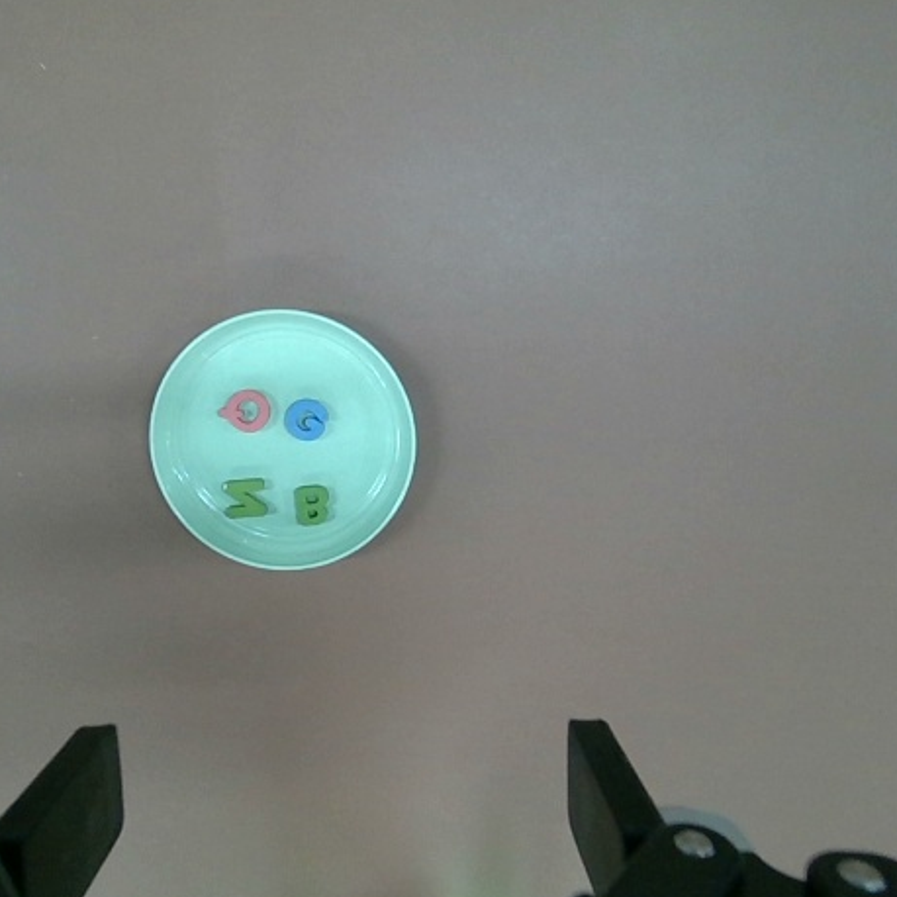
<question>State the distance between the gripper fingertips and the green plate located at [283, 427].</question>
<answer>0.436 meters</answer>
